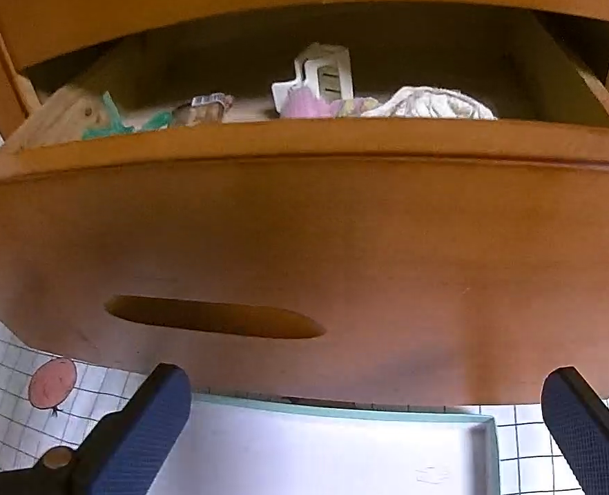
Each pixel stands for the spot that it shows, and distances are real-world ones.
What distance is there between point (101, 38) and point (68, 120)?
0.312 feet

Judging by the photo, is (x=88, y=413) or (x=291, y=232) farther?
(x=88, y=413)

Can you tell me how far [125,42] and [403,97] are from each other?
0.906 ft

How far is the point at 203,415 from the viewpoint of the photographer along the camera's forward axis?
337 mm

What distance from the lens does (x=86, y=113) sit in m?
0.299

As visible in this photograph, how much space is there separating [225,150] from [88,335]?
163 millimetres

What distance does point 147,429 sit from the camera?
8.8cm

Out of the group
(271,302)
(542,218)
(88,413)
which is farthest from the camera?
(88,413)

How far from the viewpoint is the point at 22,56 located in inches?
8.73

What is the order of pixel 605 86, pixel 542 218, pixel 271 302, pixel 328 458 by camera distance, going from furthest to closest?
pixel 328 458, pixel 605 86, pixel 271 302, pixel 542 218

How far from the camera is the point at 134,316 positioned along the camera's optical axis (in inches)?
7.28

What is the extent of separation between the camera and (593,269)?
0.357 ft

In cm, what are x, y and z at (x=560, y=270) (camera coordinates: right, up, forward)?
(7.7, -0.7, 11.2)

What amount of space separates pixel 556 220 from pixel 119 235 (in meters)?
0.134

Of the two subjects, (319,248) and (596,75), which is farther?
(596,75)

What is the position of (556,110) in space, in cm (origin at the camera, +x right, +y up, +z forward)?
(15.5, 8.6, 22.0)

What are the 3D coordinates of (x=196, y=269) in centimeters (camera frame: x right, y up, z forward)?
(-3.6, -0.7, 13.8)

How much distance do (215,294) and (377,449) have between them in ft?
0.718

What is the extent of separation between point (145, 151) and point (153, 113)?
25.7 cm

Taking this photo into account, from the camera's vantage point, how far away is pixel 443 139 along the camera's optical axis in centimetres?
9.2

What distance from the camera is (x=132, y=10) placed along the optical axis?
0.194 metres

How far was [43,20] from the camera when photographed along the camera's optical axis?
0.201 metres

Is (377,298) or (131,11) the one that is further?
(131,11)
